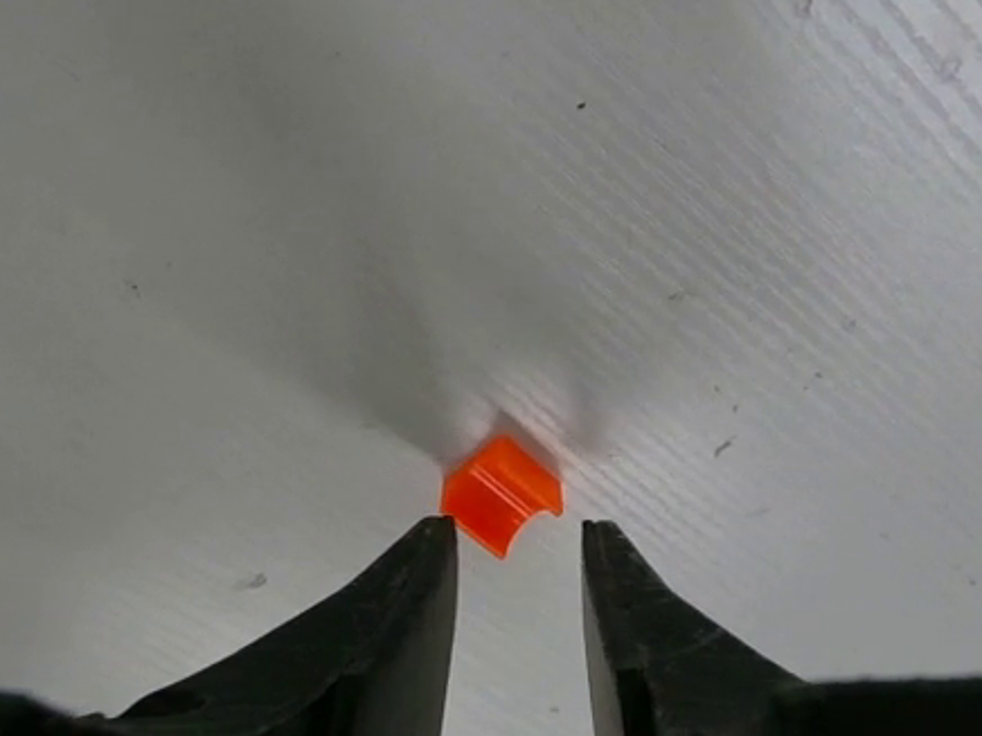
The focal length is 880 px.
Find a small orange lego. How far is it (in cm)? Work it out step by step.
Position in the image: (503, 485)
Edges: (466, 532), (536, 462)
Apparent size = √((536 − 466)² + (532 − 462)²) = 99 px
Physical size ≈ 1.8 cm
Distance = focal length × physical size ÷ apparent size = 880 × 1.8 ÷ 99 = 16.0 cm
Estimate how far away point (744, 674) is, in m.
0.081
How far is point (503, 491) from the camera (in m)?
0.158
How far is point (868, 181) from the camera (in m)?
0.134
